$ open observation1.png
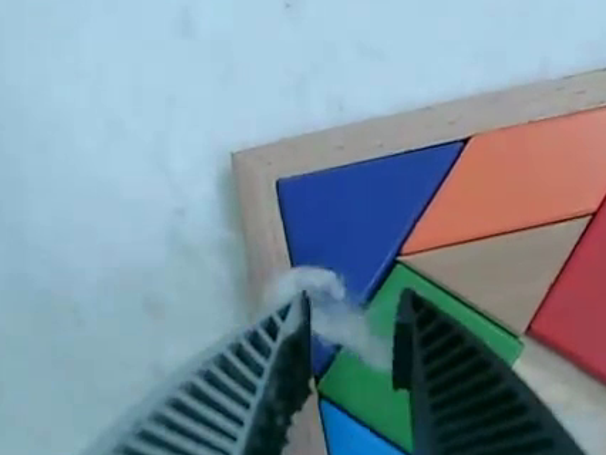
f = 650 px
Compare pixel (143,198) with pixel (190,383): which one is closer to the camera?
pixel (190,383)
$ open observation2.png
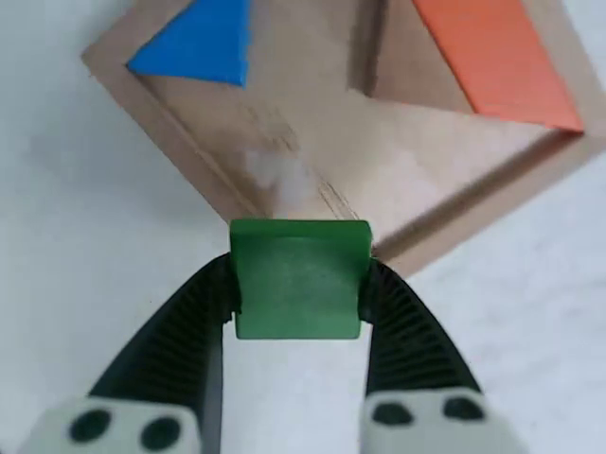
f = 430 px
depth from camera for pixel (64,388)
18.8 cm
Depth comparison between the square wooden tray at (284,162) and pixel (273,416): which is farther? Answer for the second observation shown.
pixel (273,416)
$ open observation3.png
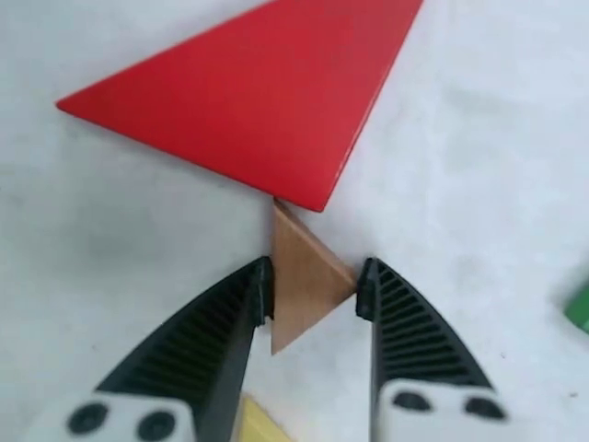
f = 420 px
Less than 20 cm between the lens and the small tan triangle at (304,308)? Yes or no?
yes
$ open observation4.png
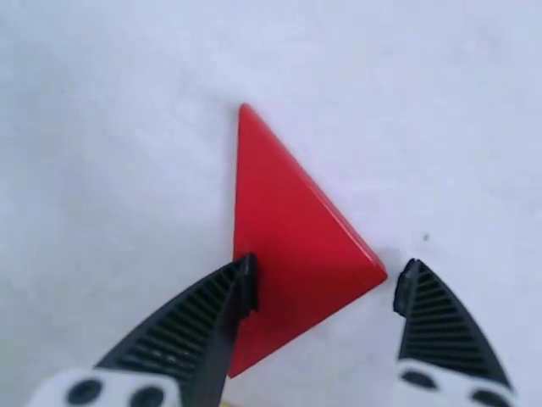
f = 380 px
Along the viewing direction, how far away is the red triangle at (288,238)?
12.1 cm
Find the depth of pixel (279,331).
13.3 cm
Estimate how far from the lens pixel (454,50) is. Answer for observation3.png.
10.0 cm
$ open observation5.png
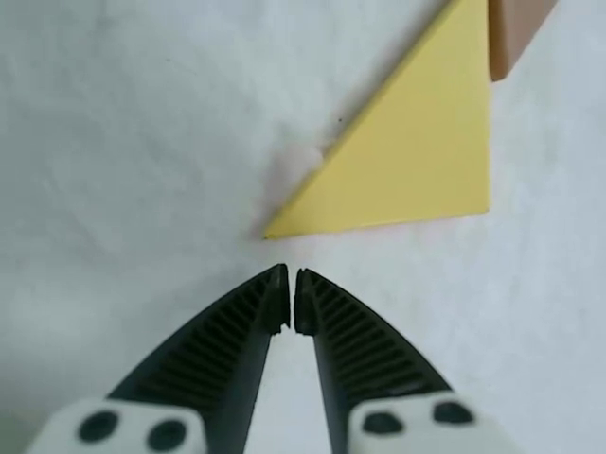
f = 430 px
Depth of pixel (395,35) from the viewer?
13.4 cm
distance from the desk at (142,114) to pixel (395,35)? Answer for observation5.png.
8.0 cm
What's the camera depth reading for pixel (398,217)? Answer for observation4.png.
12.4 cm
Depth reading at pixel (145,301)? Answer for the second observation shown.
17.4 cm
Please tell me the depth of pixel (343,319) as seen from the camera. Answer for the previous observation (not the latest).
13.8 cm
